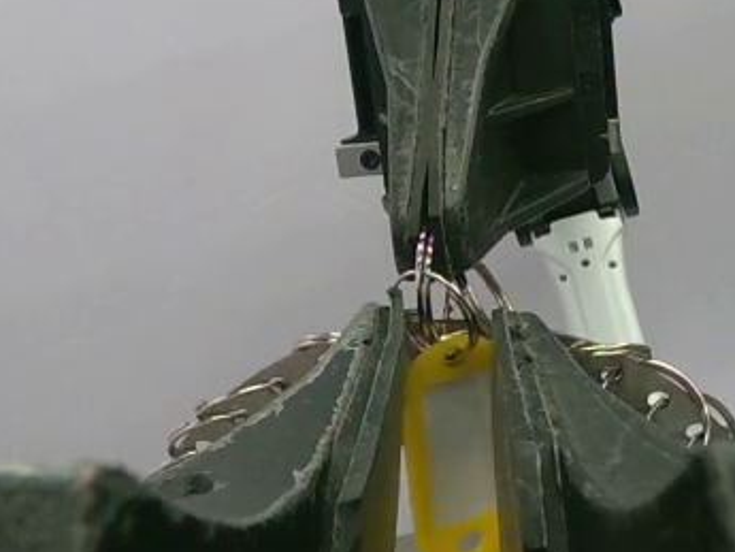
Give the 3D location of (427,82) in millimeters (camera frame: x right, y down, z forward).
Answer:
(12, -39, 165)

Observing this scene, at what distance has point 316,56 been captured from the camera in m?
0.76

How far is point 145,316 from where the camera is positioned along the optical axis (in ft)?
2.82

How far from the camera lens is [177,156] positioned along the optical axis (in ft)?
2.65

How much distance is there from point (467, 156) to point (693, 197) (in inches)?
25.15

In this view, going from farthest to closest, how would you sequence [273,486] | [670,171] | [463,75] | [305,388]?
1. [670,171]
2. [463,75]
3. [305,388]
4. [273,486]

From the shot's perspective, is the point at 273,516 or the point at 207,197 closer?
the point at 273,516

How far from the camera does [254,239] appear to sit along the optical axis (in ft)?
2.67

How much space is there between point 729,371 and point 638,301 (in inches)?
4.42

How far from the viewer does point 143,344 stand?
86.8cm

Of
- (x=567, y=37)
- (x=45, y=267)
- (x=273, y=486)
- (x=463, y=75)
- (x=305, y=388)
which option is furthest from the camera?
(x=45, y=267)

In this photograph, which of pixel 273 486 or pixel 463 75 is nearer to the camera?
pixel 273 486

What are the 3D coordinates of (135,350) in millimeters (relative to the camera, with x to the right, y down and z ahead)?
(-229, 73, 872)

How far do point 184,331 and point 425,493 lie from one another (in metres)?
0.73

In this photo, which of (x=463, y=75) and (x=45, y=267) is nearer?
(x=463, y=75)

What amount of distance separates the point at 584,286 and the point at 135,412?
533mm

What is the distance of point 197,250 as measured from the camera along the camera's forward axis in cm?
82.9

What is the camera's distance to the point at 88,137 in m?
0.82

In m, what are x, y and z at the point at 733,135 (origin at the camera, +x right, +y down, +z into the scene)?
(0.325, -0.125, 0.704)

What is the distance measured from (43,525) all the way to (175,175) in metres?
0.80

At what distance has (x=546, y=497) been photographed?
0.07 meters

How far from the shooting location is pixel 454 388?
15.1cm

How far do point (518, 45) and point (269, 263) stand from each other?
635mm
